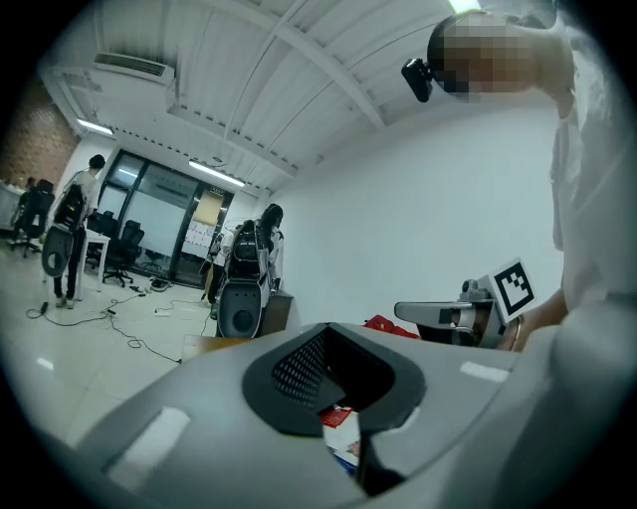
What's the camera's distance to the surface at 229,135, in m?

approximately 1.77 meters

distance camera the surface at 342,182
Give it in m.

approximately 1.61 meters

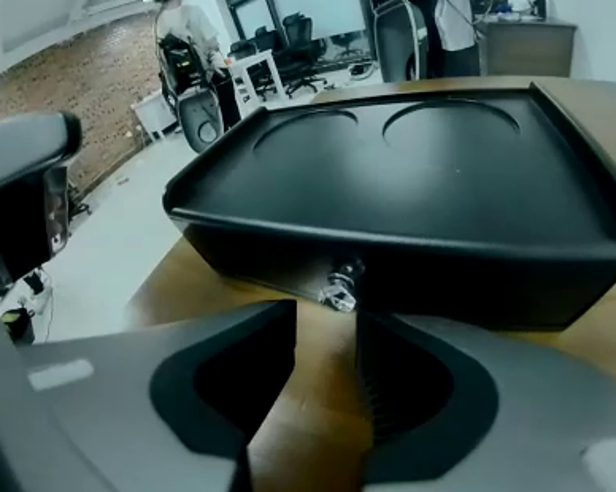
What's the camera's distance to the surface at 126,251, in m?

approximately 1.76 meters

distance camera the surface at 130,11
Give it in m.

approximately 2.49 meters

